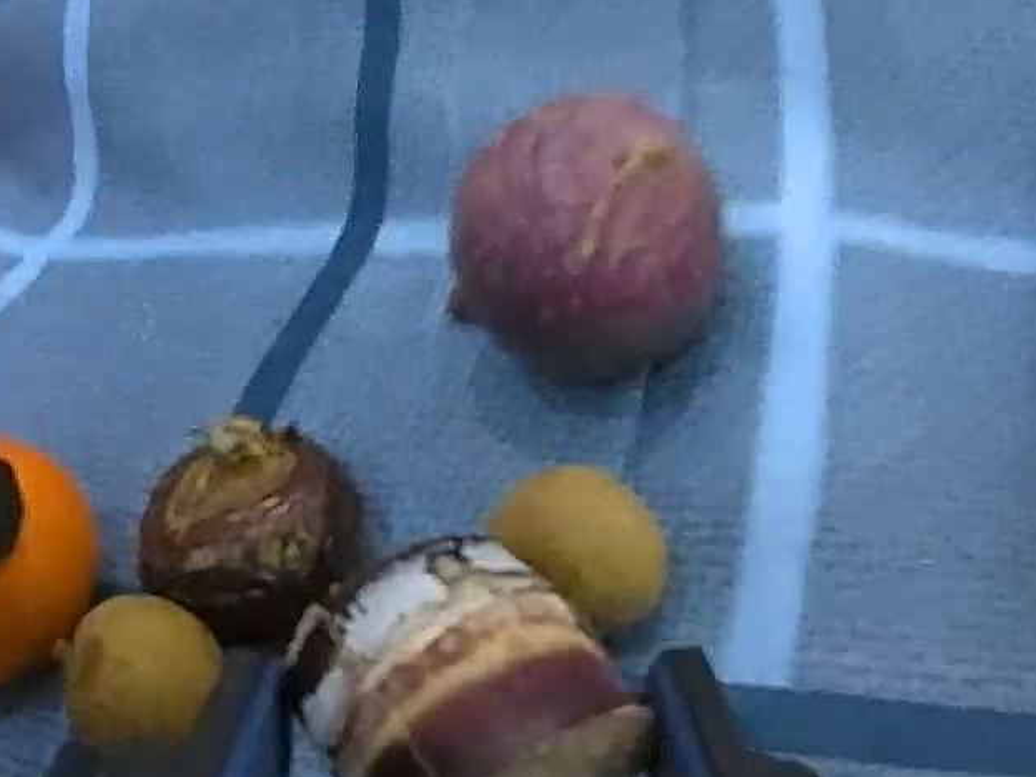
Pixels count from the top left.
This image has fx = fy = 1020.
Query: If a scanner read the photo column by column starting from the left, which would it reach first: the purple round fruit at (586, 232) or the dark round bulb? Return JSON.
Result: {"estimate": "the dark round bulb"}
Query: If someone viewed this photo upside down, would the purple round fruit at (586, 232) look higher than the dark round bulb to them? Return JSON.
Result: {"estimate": "no"}
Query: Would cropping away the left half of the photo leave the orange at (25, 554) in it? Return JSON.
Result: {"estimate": "no"}
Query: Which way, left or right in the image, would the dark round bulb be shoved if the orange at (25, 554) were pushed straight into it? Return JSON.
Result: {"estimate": "right"}
